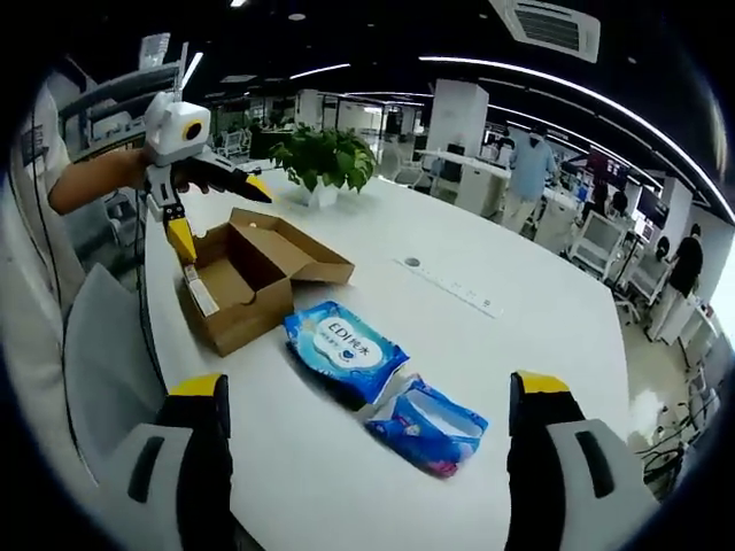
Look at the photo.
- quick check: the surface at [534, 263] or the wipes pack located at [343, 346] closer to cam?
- The wipes pack located at [343, 346] is closest.
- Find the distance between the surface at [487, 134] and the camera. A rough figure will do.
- Around 5.0 metres.
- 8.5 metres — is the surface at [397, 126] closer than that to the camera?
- yes
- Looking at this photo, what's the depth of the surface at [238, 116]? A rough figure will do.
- Looks like 4.9 metres.
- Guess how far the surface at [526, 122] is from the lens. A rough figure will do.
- Depth: 4.4 metres.
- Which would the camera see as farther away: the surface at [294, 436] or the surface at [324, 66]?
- The surface at [324, 66].
